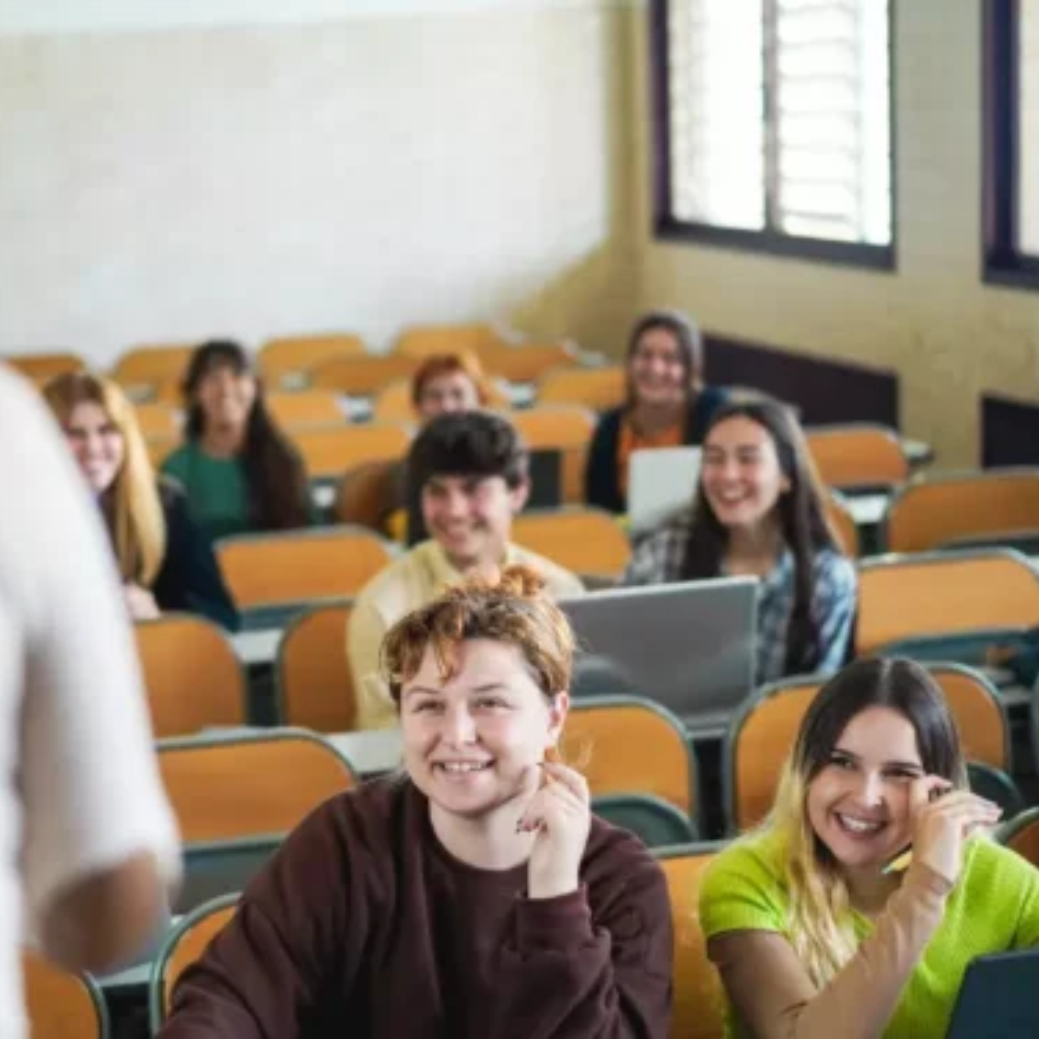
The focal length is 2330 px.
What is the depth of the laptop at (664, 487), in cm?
542.6
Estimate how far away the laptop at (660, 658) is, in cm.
407.4
